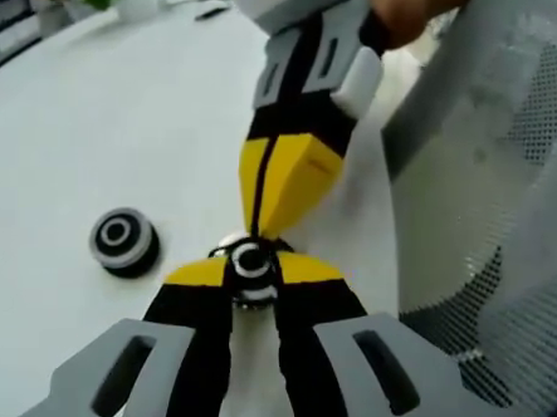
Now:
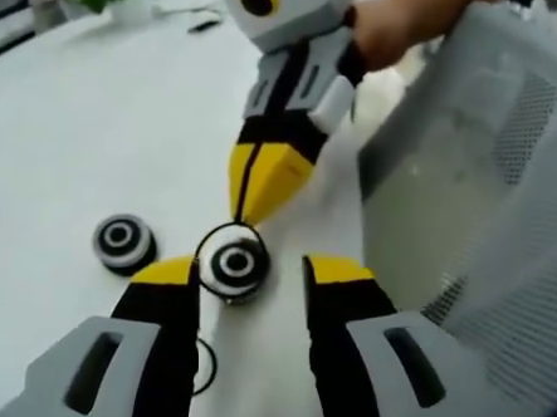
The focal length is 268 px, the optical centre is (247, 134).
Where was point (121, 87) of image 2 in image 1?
[126, 78]
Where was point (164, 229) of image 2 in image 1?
[169, 224]
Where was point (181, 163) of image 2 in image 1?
[188, 151]
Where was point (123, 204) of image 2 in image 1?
[126, 198]
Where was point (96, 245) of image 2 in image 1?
[93, 245]
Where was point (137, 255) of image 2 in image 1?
[136, 254]
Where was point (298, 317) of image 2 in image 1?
hidden
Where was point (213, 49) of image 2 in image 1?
[222, 36]
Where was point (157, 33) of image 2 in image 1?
[164, 24]
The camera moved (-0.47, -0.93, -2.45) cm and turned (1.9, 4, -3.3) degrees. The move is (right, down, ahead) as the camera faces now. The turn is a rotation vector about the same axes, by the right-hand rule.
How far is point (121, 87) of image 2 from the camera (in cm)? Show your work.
Same point in image 1: (126, 78)
Lens distortion: too large to triangulate
Depth by eye ≈ 37.4 cm
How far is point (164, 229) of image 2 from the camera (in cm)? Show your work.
Same point in image 1: (169, 224)
Lens distortion: too large to triangulate
Depth by eye ≈ 18.3 cm
